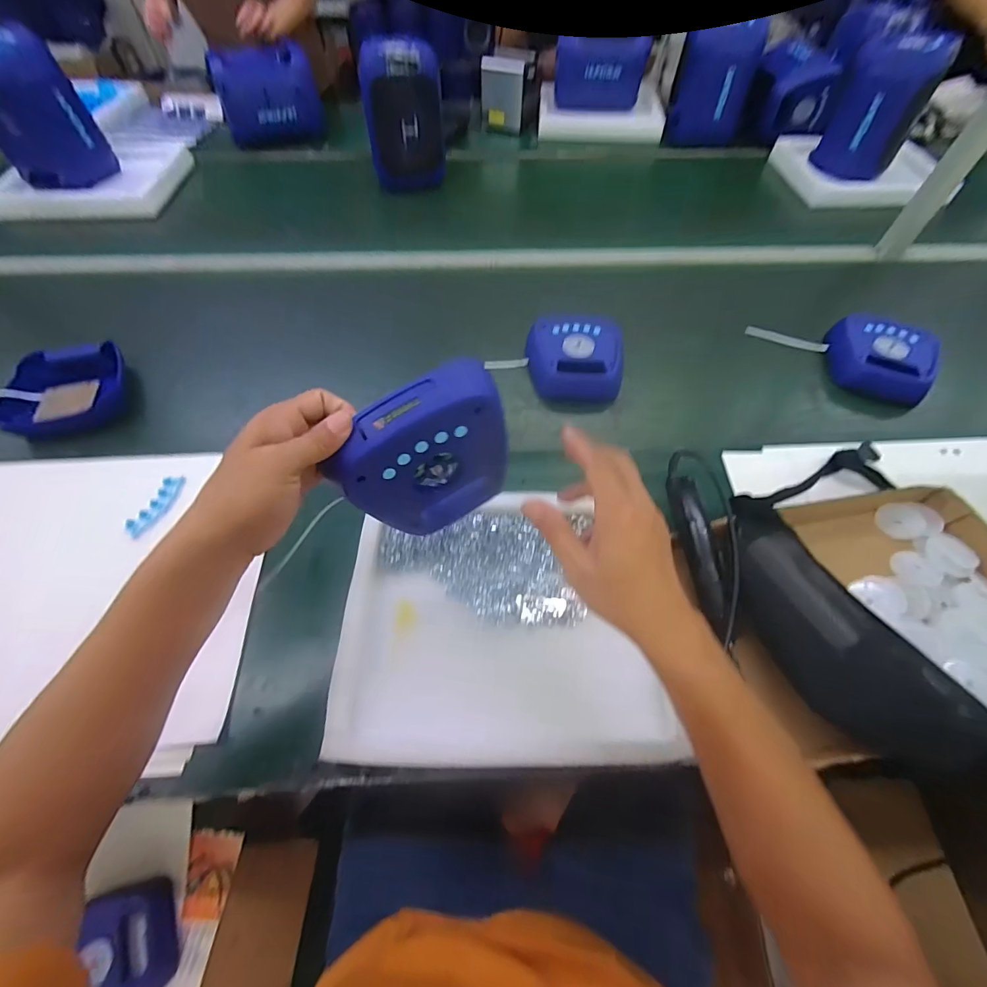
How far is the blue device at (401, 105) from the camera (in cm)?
105.8
